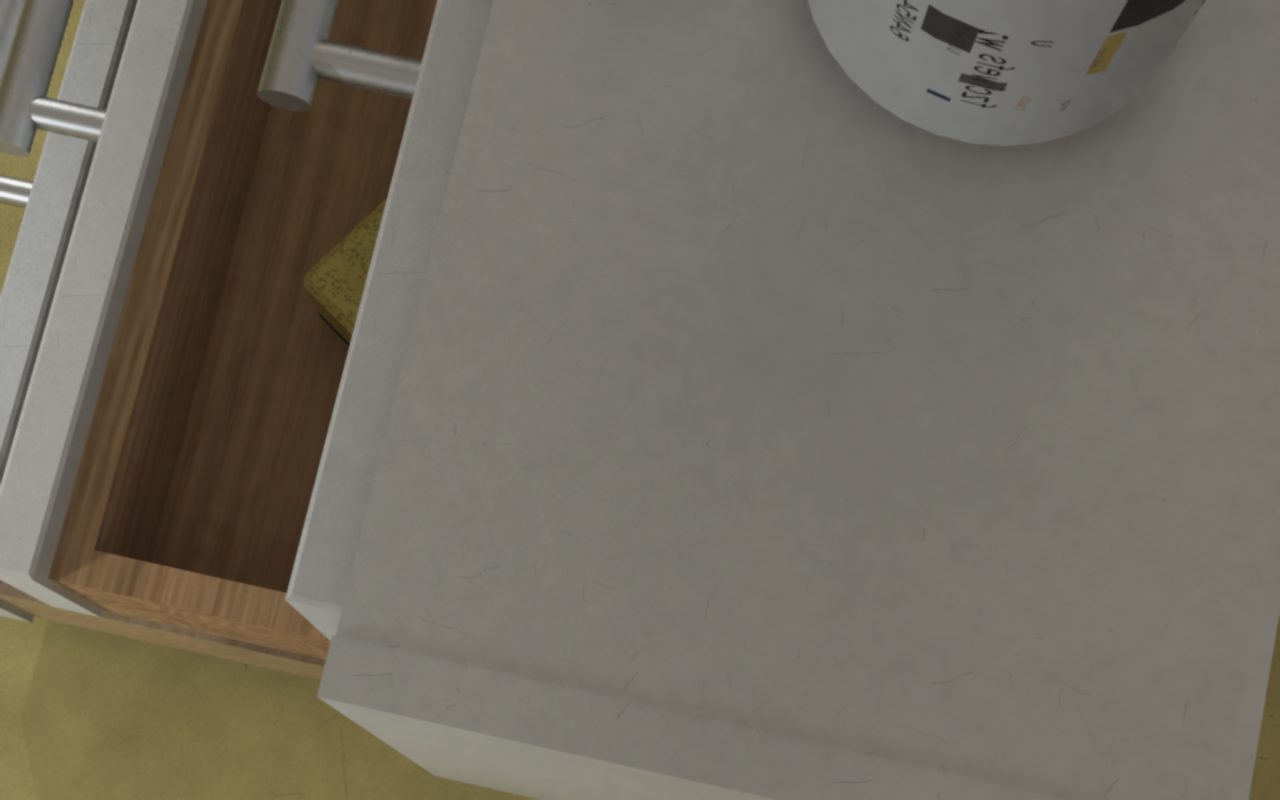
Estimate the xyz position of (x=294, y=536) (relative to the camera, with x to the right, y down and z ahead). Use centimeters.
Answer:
(-8.2, 3.3, 56.0)

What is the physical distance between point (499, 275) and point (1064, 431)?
10.1 cm

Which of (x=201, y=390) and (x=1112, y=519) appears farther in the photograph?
(x=201, y=390)

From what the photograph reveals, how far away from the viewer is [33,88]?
1.785 ft

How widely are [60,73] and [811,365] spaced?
35.4 cm

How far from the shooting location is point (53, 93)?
0.683 metres

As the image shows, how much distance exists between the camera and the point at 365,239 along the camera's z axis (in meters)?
0.543

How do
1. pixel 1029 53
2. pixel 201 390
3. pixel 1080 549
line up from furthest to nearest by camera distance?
pixel 201 390 > pixel 1080 549 > pixel 1029 53

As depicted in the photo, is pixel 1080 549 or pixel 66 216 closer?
pixel 1080 549

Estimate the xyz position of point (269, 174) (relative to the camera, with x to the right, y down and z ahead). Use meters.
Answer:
(-0.091, -0.056, 0.579)

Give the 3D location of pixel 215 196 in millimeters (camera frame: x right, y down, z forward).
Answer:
(-98, -47, 545)

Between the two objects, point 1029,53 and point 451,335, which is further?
point 451,335

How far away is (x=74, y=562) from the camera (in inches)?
19.84

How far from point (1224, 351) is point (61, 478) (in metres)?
0.242

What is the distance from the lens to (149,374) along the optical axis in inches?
20.44

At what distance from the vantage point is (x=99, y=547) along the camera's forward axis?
509 millimetres

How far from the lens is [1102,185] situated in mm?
412

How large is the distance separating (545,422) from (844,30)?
8.3 cm

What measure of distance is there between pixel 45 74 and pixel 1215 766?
31.3 cm

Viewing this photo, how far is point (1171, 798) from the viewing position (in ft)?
1.279

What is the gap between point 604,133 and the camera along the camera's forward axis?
1.355 ft

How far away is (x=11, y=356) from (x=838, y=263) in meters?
0.260

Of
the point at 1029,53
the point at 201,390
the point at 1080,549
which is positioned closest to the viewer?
the point at 1029,53
